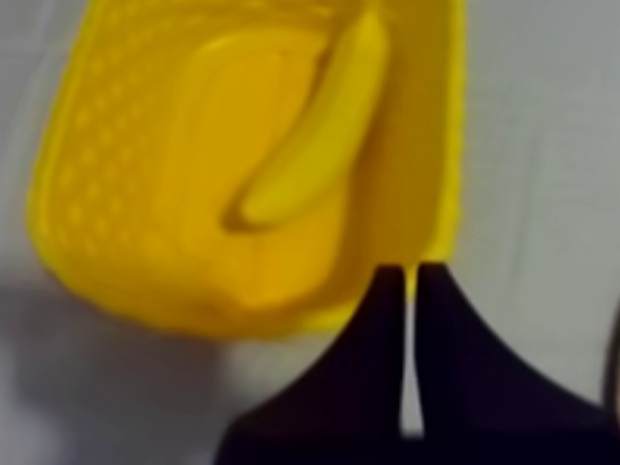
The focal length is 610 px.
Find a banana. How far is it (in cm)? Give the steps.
Position in the image: (326, 115)
Edges: (270, 225), (386, 32)
Span in pixels = sqrt((386 - 270)**2 + (225 - 32)**2) = 225 px
Actual span ~ 14.0 cm
Depth = focal length * actual span / span in pixels = 610 * 14.0 / 225 = 38.0 cm
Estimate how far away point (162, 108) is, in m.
0.36
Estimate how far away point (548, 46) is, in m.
0.46
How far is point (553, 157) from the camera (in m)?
0.42
